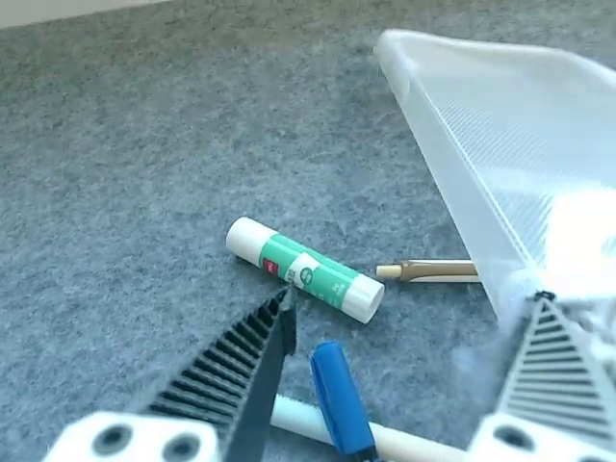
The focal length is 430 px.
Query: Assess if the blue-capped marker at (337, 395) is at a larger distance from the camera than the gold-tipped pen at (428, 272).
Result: no
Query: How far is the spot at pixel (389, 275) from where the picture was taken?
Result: Roughly 21.4 cm from the viewpoint.
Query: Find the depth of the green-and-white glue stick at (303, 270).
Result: 20.7 cm or so.
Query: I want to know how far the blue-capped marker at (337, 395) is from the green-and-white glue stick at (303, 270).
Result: It comes to 6.1 cm.
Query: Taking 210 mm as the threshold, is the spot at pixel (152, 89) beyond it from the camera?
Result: yes
